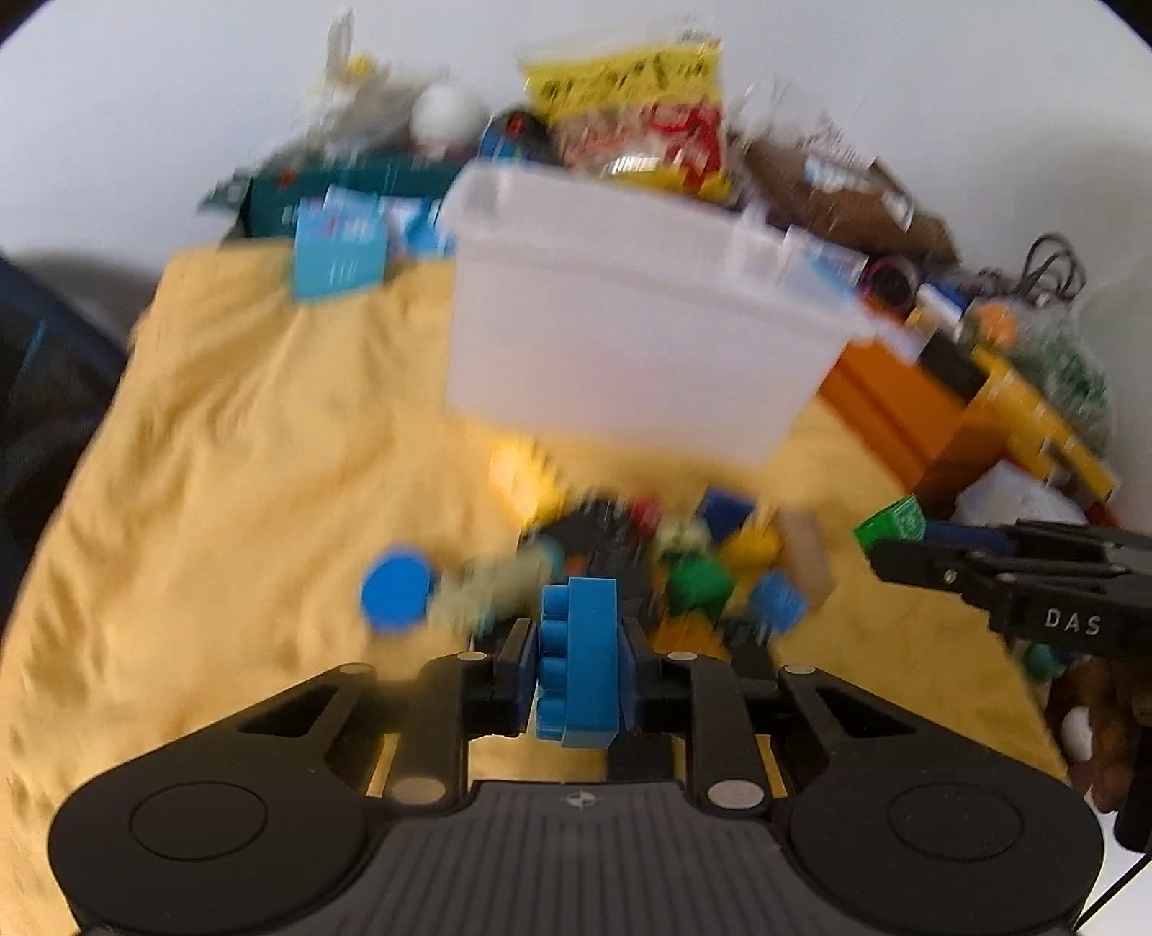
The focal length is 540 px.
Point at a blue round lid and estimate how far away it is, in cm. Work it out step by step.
Position in the image: (396, 590)
Edges: (382, 633), (411, 549)
Apparent size = √((411 - 382)² + (633 - 549)²) = 89 px
Actual size ≈ 4.1 cm
Depth = focal length · actual size / apparent size = 540 · 4.1 / 89 = 24.9 cm
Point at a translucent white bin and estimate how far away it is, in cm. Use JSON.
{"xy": [633, 324], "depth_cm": 29.0}
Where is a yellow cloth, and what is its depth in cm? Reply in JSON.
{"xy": [216, 468], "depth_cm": 26.0}
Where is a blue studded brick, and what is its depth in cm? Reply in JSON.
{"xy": [582, 667], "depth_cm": 13.4}
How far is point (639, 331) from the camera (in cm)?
29.5
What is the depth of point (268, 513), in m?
0.249
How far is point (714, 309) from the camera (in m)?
0.282
